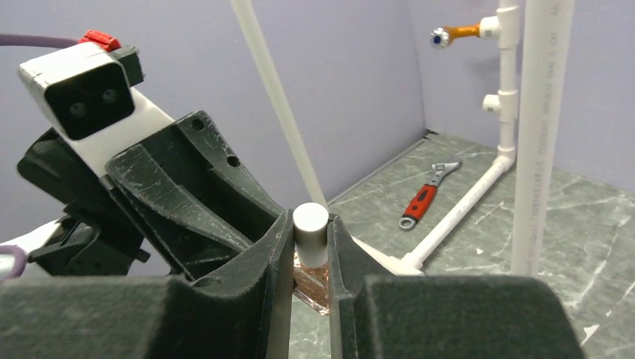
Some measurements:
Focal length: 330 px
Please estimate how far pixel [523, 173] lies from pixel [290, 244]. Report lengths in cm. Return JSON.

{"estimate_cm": 23.6}

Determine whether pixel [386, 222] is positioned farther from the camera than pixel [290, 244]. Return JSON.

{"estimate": true}

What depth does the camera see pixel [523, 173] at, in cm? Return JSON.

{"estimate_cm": 26.7}

